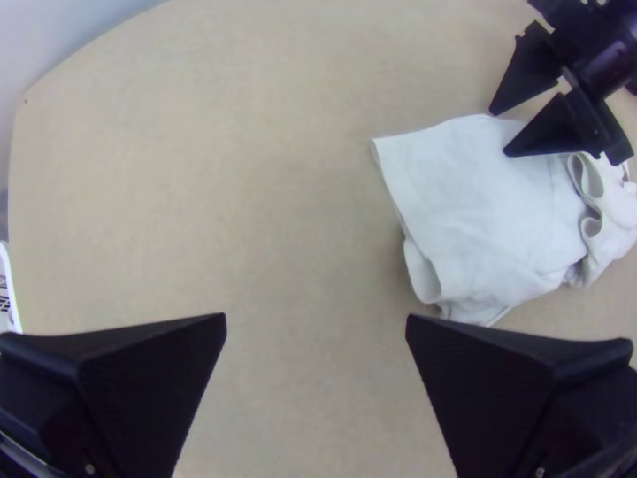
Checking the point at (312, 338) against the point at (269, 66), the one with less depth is the point at (312, 338).
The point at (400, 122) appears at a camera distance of 10.3 inches.
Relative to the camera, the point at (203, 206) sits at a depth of 9.6 inches.
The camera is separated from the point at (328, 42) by 10.8 inches.
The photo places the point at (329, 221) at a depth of 9.6 inches.
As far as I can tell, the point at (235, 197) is 9.7 inches from the camera.
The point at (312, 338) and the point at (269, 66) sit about 10.1 inches from each other.
